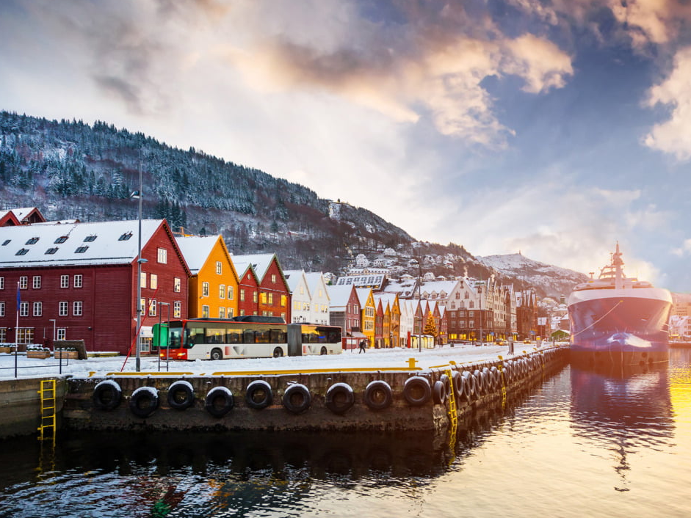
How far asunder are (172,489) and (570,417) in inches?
1062

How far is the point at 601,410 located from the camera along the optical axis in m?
39.5

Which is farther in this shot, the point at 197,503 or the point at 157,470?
the point at 157,470

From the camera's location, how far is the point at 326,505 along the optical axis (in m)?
17.7

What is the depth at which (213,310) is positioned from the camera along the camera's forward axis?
66266 mm

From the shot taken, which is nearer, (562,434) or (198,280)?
(562,434)

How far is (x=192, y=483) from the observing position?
20.0 m

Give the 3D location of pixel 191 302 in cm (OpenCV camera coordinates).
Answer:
(-1788, 508, 6367)

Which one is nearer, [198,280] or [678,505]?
[678,505]

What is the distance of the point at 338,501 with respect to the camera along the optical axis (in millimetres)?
18085

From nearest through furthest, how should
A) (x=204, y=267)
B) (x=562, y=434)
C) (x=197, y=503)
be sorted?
(x=197, y=503)
(x=562, y=434)
(x=204, y=267)

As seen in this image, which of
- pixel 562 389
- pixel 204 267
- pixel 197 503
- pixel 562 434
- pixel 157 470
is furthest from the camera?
pixel 204 267

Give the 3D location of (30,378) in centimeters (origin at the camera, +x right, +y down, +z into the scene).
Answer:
(-1559, 595, 2708)

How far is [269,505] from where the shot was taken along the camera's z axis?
1760 cm

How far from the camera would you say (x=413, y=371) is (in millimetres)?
28705

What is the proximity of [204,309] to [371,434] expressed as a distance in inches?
1626

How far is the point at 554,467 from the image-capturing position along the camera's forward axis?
22.9 meters

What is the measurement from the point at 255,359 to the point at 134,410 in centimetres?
1523

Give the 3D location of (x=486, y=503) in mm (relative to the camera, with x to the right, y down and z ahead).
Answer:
(4596, 7998, 18098)

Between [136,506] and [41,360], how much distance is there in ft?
83.2

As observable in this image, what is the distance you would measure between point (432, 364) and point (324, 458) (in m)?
14.0

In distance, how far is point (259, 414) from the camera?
28.2 meters

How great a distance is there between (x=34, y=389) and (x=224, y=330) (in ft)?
65.3
